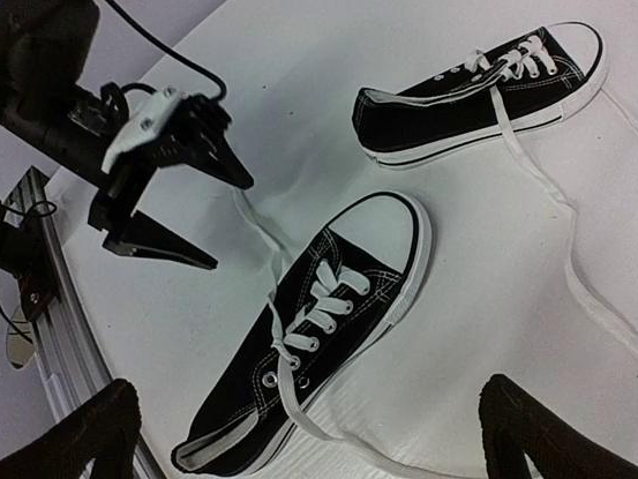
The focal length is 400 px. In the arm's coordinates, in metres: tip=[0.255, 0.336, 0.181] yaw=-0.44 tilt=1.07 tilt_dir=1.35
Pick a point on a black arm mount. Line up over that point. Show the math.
Black arm mount: pixel (16, 64)
Going straight down, the gripper lands at: (412, 413)
Error right in the image ≈ -0.173 m
Error up in the image ≈ 0.168 m
Image right, in the arm's axes = (cos(yaw), sin(yaw)) = (cos(-0.44), sin(-0.44)) = (0.905, -0.426)
Image up, in the arm's axes = (-sin(yaw), cos(yaw)) = (0.426, 0.905)
Move = error right · image right + error up · image up = -0.173 · (0.905, -0.426) + 0.168 · (0.426, 0.905) = (-0.085, 0.226) m
Target = tip + move = (0.255, 0.336) + (-0.085, 0.226) = (0.170, 0.562) m
Distance to move = √((-0.085)² + 0.226²) = 0.241 m
Lined up to begin with (within 0.02 m)? 0.241 ≥ 0.02, so no
